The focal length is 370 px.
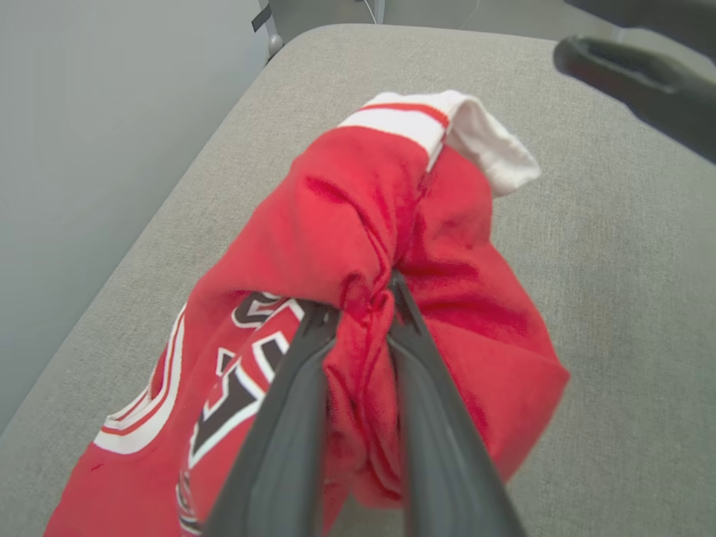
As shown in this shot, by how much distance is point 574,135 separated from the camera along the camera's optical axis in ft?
1.125

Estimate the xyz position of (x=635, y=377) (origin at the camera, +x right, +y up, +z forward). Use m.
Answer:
(0.181, -0.072, 0.239)

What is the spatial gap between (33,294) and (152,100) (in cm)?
30.0

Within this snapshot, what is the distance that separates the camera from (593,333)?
0.826ft

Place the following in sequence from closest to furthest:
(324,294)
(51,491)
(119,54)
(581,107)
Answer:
(324,294)
(51,491)
(581,107)
(119,54)

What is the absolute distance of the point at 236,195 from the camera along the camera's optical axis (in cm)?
33.5

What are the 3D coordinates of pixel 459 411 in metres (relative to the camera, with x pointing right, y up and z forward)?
(0.017, -0.024, 0.062)

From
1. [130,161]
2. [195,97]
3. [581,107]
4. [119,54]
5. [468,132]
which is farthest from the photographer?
[195,97]

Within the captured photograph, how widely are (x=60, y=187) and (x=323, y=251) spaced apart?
48.9 cm

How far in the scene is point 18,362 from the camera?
1.406ft

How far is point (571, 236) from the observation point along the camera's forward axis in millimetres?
288

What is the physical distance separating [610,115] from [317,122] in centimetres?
29.5

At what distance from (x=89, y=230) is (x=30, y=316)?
0.416 feet

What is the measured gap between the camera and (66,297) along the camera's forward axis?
18.27 inches

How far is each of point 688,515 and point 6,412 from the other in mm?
672

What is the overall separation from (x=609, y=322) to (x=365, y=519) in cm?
20.7

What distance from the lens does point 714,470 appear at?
0.217 m

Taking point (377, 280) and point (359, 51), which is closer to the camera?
point (377, 280)

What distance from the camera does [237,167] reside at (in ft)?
1.167

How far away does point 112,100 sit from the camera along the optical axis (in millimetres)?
437

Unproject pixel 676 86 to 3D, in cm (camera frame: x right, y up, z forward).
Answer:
(8.6, 4.9, 9.5)

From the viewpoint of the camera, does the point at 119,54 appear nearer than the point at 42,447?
No
